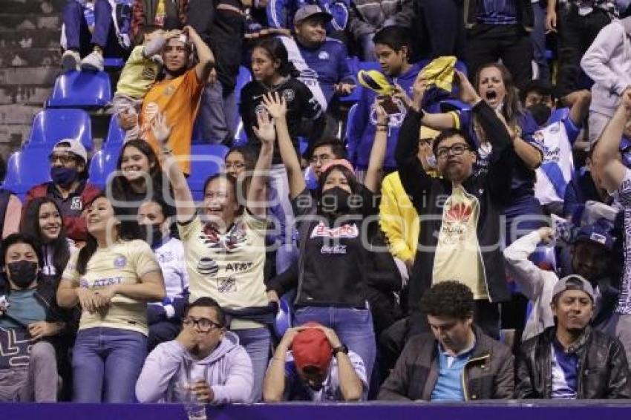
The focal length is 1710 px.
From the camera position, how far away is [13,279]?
30.0ft

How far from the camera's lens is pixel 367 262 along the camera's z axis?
29.9 ft

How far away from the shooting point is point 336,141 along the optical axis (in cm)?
996

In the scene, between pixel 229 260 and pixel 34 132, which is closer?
pixel 229 260

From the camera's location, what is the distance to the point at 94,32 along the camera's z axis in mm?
12305

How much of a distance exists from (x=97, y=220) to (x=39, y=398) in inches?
41.1

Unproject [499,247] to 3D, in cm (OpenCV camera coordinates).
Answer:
(95, 19, 882)

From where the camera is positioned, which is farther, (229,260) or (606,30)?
(606,30)

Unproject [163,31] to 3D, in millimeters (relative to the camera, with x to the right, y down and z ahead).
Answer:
(-1019, -1198, 11484)

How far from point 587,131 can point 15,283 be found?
441cm

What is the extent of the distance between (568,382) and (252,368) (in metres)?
1.58

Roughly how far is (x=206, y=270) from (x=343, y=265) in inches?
28.3

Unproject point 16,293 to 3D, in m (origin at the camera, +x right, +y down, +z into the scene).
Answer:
(-1.60, 0.45, 9.15)

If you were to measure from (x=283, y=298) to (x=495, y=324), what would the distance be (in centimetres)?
122

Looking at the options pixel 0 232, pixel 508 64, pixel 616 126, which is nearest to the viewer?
pixel 616 126

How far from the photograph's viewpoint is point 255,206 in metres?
9.06

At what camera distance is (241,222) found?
9062 millimetres

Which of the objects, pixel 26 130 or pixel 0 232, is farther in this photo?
pixel 26 130

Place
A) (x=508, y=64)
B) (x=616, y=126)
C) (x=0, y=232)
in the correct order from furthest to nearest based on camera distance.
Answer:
(x=508, y=64) → (x=0, y=232) → (x=616, y=126)

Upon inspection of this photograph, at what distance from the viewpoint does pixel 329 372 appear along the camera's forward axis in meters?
8.41

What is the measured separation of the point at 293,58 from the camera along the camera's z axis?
1157cm

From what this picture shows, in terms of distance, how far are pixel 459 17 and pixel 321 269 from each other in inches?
139

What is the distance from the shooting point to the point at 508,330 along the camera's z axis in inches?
372
